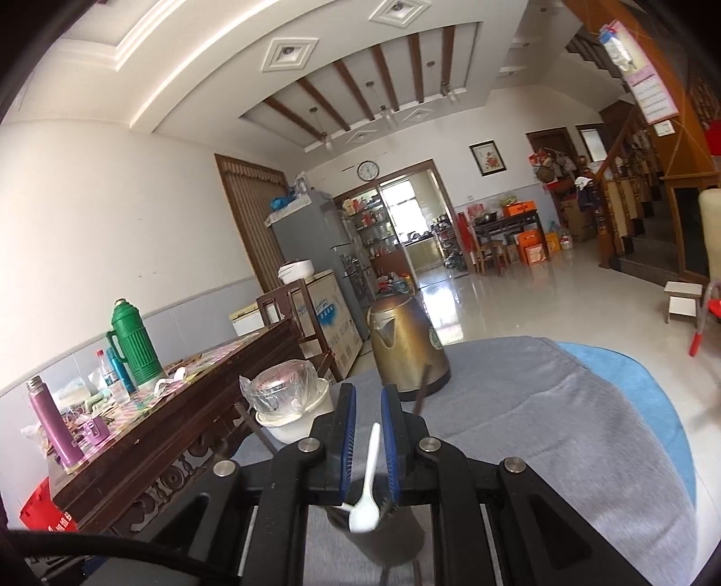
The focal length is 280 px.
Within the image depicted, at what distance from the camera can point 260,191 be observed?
3032mm

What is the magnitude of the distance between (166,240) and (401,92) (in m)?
3.33

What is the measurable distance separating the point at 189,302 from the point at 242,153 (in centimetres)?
219.7

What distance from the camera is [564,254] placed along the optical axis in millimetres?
3179

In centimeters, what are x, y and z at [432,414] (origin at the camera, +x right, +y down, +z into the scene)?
(12.7, 18.0, 48.6)

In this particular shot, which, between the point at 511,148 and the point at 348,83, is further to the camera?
the point at 511,148

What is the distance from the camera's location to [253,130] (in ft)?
7.97

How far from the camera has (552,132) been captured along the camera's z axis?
10.511ft

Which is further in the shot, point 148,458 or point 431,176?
point 431,176

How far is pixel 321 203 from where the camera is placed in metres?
3.04

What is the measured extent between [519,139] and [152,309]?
5.38m

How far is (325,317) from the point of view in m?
2.29

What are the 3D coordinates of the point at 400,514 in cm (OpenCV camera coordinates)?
(3.4, 18.5, 21.3)

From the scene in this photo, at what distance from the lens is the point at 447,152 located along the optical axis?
385.8 centimetres

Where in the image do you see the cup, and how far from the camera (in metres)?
(376, 534), 0.199 metres

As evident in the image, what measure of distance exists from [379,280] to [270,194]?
216.3 centimetres

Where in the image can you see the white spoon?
(367, 492)

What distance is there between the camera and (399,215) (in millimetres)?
4630

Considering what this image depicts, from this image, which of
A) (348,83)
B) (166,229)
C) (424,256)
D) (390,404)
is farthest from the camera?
(424,256)
